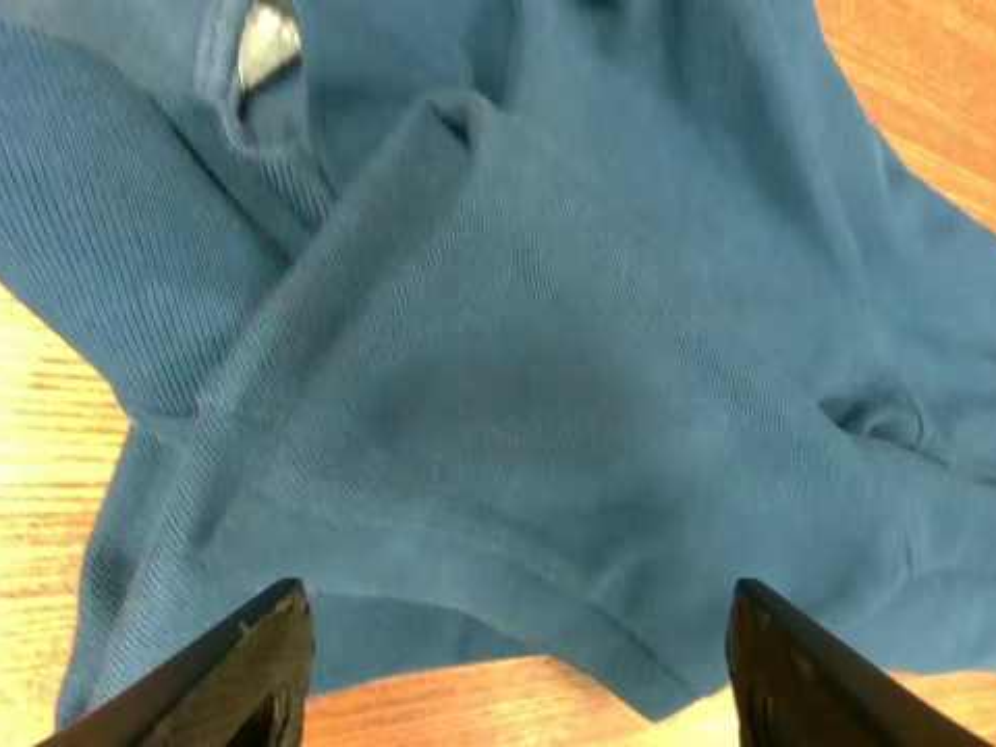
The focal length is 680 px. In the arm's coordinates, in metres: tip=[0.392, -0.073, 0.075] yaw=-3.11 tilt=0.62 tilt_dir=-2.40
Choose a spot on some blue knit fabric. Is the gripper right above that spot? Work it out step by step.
Blue knit fabric: at (559, 343)
Going straight down, the gripper lands at: (385, 508)
Error right in the image ≈ 0.041 m
Error up in the image ≈ 0.038 m
Image right, in the arm's axes = (cos(yaw), sin(yaw)) = (cos(-3.11), sin(-3.11)) = (-1.000, -0.032)
Image up, in the arm's axes = (-sin(yaw), cos(yaw)) = (0.032, -1.000)
Move = error right * image right + error up * image up = 0.041 * (-1.000, -0.032) + 0.038 * (0.032, -1.000) = (-0.040, -0.039) m
Goal = tip + move = (0.392, -0.073) + (-0.040, -0.039) = (0.352, -0.112) m
Distance to move = sqrt((-0.040)^2 + (-0.039)^2) = 0.056 m
Lined up (within 0.02 m)? 0.056 >= 0.02, so no
